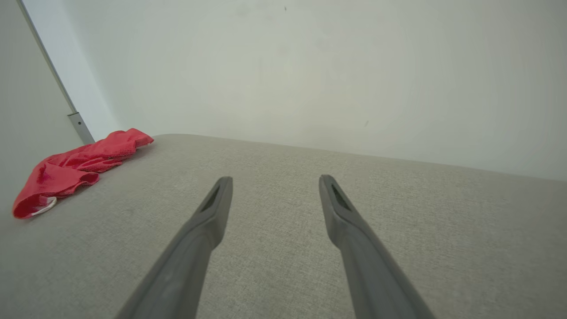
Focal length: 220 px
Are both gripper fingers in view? Yes, both fingers are visible at the bottom of the frame.
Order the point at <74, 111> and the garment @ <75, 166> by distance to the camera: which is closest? the garment @ <75, 166>
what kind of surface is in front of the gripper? A plain grey-beige, speckled surface
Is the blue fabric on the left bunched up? It's bunched up, but it's red, not blue.
